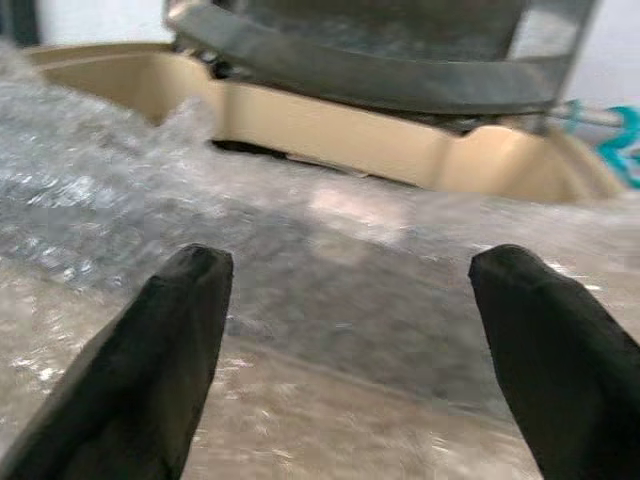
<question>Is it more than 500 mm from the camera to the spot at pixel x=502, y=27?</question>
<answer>No.</answer>
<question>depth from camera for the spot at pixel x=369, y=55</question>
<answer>Roughly 455 mm.</answer>
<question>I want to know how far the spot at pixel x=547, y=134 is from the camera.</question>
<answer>Roughly 396 mm.</answer>
